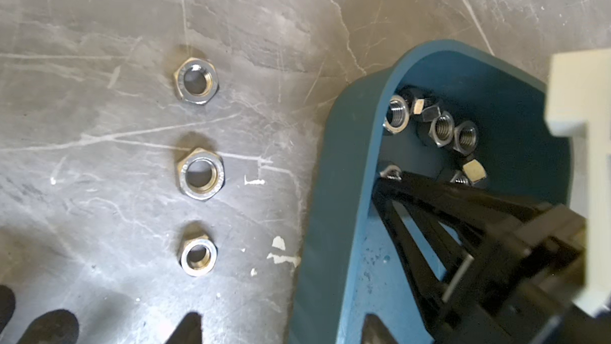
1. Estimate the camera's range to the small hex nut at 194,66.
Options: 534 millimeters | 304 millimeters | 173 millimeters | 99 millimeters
173 millimeters
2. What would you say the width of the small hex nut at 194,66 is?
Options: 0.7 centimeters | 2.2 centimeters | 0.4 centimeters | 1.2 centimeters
2.2 centimeters
